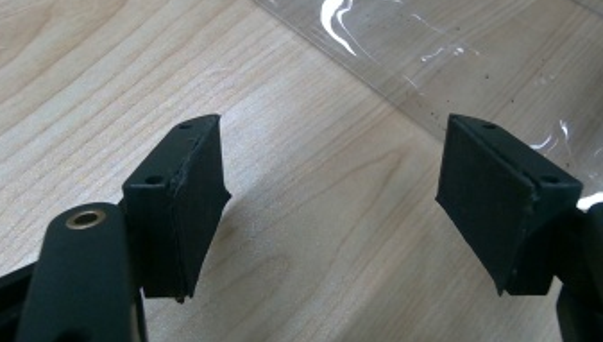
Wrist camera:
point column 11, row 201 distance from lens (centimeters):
11.0
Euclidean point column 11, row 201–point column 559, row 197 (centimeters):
13.4
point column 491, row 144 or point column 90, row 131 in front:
point column 491, row 144
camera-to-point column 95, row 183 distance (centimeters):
11.4
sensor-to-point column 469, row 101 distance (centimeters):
13.3
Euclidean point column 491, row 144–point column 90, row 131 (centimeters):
11.4
